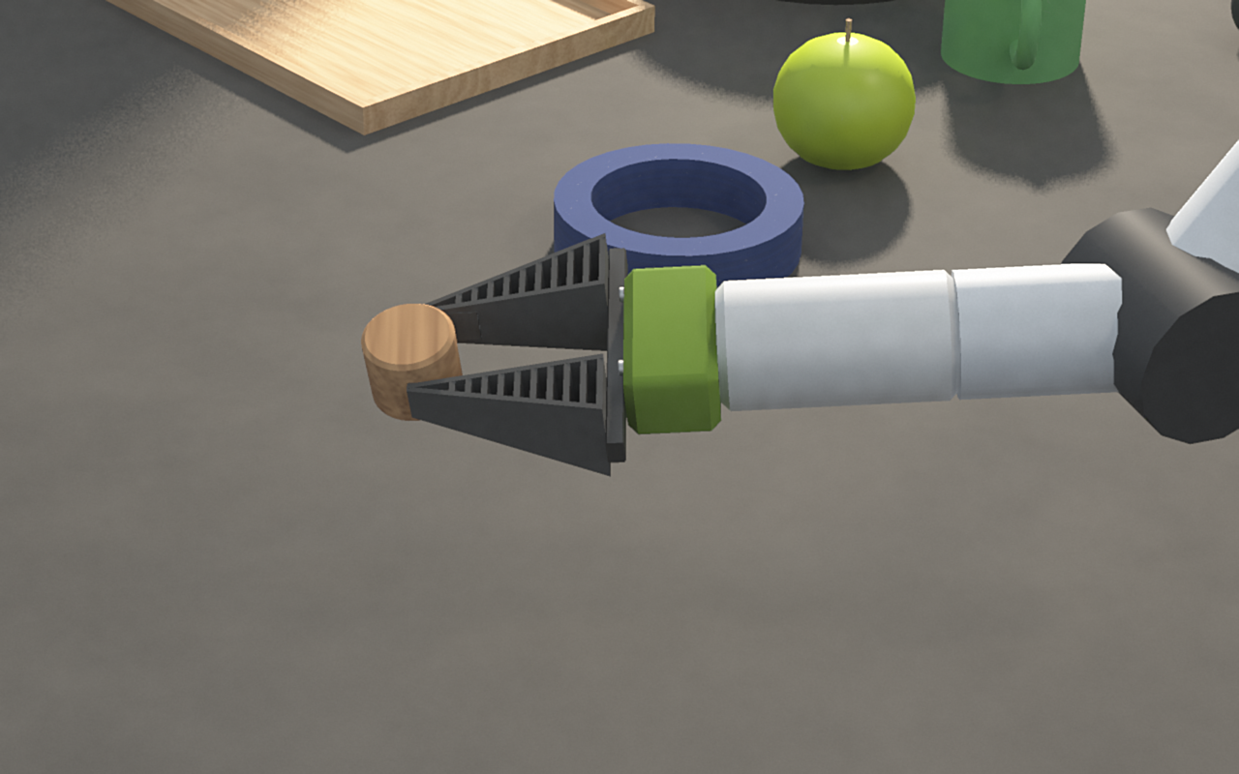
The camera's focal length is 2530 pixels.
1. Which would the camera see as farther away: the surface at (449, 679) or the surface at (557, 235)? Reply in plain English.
Farther: the surface at (557, 235)
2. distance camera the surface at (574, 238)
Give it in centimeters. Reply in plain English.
It's 106.6 cm away.
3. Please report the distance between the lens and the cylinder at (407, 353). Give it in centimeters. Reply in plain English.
I'd say 83.0 cm.
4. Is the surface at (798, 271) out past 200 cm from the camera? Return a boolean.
False
